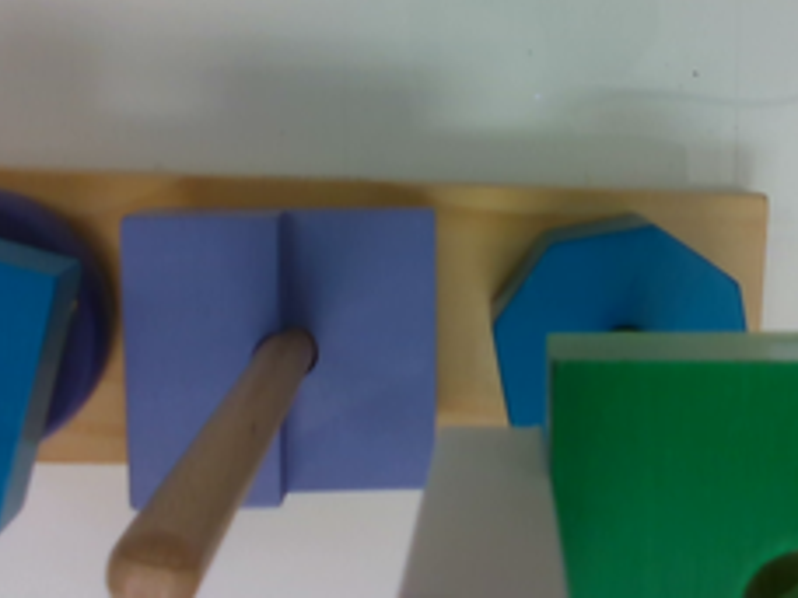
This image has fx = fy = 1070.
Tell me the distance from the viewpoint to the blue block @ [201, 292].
I'd estimate 276 mm.

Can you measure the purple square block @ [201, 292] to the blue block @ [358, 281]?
Somewhere around 40 mm.

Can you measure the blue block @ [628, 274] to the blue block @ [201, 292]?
Somewhere around 112 mm.

